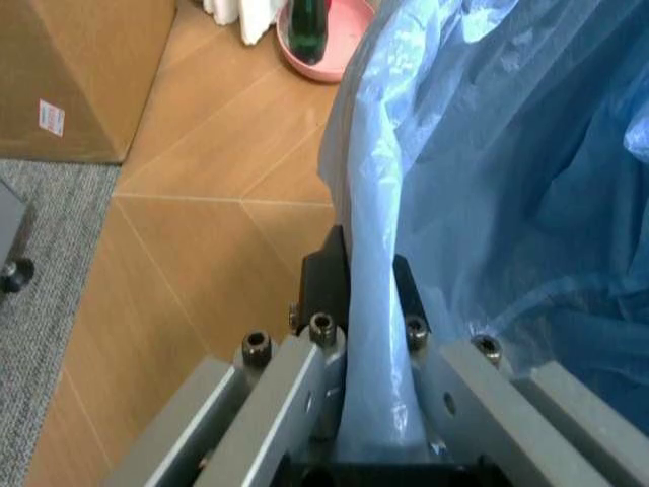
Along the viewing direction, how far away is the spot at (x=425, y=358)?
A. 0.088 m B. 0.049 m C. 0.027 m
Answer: A
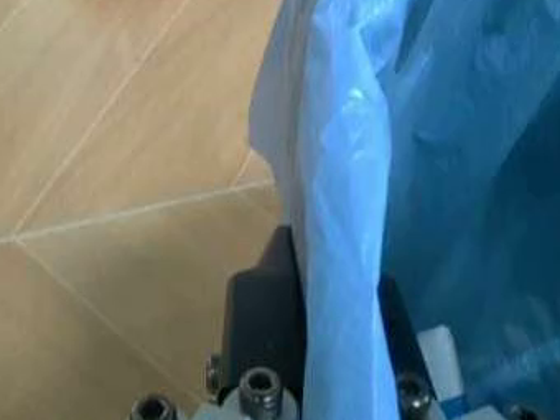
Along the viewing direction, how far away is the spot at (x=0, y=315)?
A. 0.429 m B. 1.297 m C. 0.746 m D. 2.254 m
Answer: A
